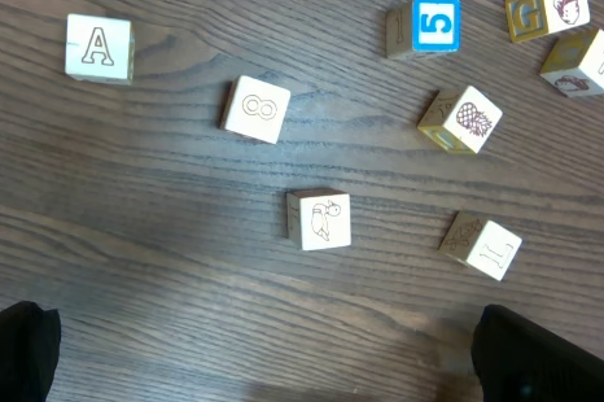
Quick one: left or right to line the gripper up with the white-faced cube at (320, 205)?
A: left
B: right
B

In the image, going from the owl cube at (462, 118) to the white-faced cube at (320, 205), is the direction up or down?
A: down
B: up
A

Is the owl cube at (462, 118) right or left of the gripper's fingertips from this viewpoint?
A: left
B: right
B

